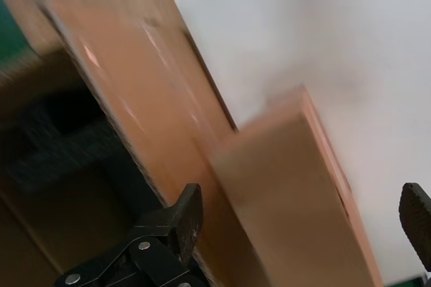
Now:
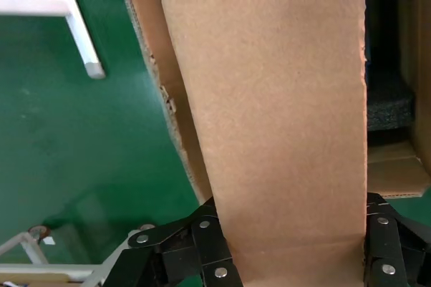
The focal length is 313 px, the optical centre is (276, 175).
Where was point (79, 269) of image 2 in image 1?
out of view
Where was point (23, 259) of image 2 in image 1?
out of view
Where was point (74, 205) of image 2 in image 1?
out of view
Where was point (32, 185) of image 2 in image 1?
out of view
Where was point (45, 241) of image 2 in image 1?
out of view
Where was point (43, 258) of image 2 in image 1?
out of view
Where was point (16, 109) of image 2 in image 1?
out of view
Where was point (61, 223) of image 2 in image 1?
out of view
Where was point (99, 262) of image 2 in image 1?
out of view
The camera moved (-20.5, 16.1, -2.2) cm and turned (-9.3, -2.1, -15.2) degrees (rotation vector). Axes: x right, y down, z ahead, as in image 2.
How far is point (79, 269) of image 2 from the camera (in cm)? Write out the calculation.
In image 1: out of view, so can't triangulate
Depth by eye ≈ 124.4 cm
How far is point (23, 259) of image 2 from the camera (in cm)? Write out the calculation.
In image 1: out of view, so can't triangulate
Depth by eye ≈ 167.1 cm
